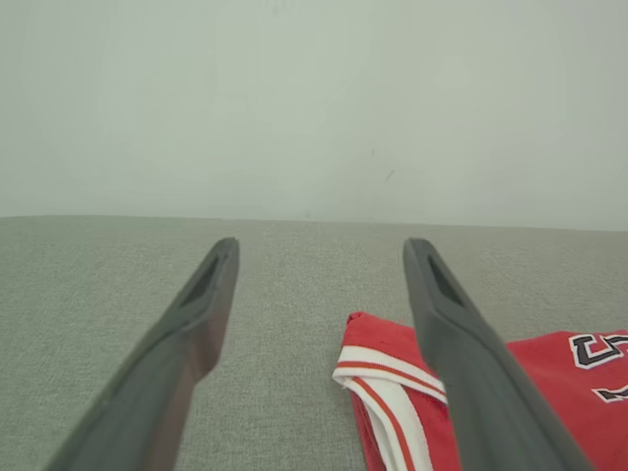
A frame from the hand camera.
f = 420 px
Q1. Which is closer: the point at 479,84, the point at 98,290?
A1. point at 98,290

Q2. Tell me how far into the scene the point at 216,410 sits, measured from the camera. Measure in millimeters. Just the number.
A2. 235

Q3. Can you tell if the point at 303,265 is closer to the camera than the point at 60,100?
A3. yes

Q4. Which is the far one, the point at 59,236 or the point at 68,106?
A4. point at 68,106

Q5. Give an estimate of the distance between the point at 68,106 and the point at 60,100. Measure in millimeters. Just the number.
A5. 11

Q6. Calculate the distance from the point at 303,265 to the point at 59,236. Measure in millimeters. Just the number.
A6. 239

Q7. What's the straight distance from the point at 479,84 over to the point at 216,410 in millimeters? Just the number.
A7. 546

